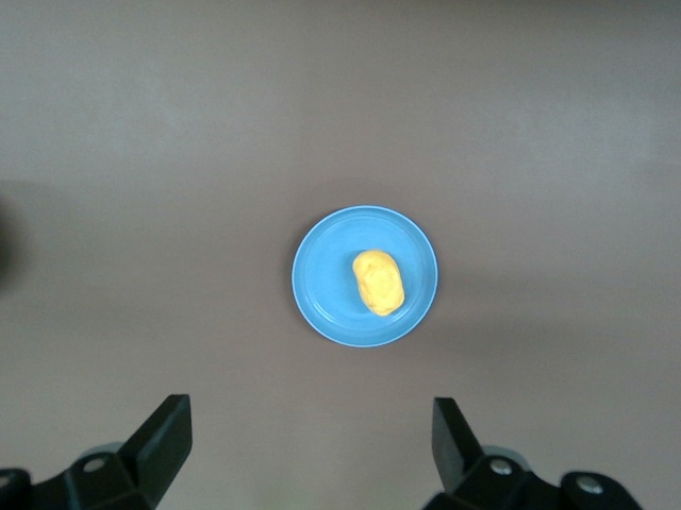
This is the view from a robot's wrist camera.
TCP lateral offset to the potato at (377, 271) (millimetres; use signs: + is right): 58
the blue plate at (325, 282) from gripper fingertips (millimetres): 411
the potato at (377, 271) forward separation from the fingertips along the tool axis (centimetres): 37
